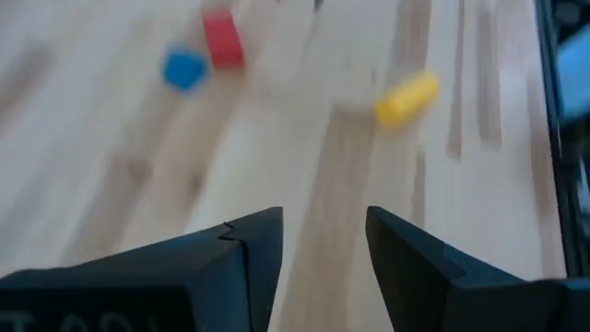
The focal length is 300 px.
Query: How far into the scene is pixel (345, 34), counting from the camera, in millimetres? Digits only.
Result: 347
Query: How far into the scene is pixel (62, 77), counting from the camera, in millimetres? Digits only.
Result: 277
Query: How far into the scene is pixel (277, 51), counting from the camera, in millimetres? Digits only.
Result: 323
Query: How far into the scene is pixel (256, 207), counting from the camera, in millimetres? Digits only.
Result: 251
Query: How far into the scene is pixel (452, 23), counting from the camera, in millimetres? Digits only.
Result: 380
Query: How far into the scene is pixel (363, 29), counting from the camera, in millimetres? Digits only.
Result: 354
